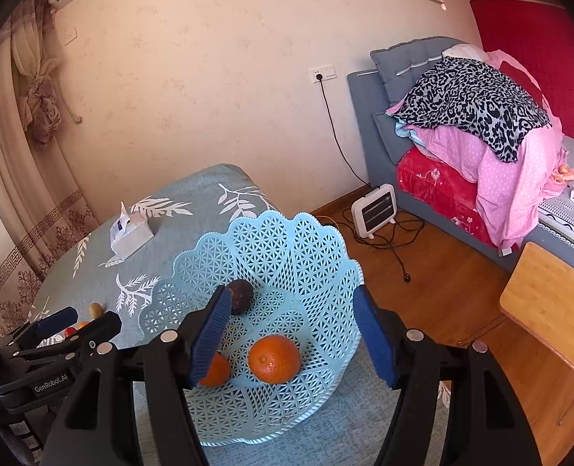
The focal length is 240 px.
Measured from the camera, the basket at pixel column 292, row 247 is 228 mm away.
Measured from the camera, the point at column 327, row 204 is 1579 mm away.
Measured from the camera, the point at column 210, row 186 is 536 mm away.
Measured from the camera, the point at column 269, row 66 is 1044 mm away.
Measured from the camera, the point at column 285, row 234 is 233 mm away.
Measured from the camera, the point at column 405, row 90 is 1109 mm away.
